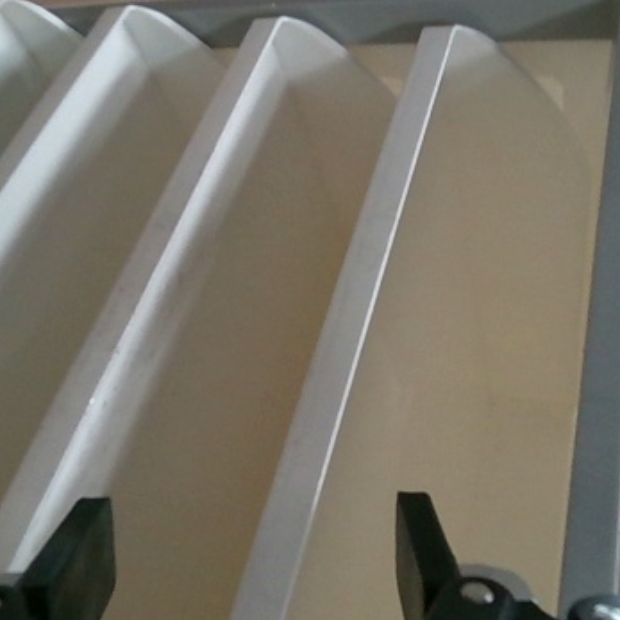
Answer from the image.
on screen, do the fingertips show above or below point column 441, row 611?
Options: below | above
above
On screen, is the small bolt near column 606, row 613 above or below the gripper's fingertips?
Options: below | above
below
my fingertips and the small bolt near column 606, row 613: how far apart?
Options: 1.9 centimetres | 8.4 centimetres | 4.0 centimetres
8.4 centimetres
